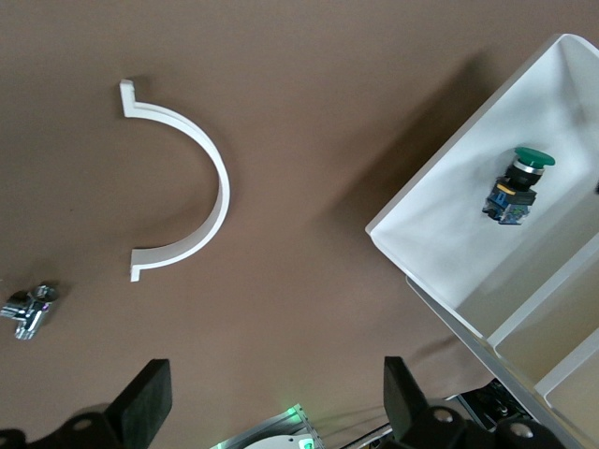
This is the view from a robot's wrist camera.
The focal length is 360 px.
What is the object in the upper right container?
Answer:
Button
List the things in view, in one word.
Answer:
Hardware
Does the camera see the brown table at (309, 113) at a greater distance than the surface at (384, 303)?
Answer:
no
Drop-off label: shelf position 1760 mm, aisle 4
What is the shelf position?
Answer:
1760 mm
Depth of the button at (519, 185) from the viewer? Measure in centimeters. Tell me briefly.
Answer:
Approximately 38 cm.
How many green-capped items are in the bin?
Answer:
Just one
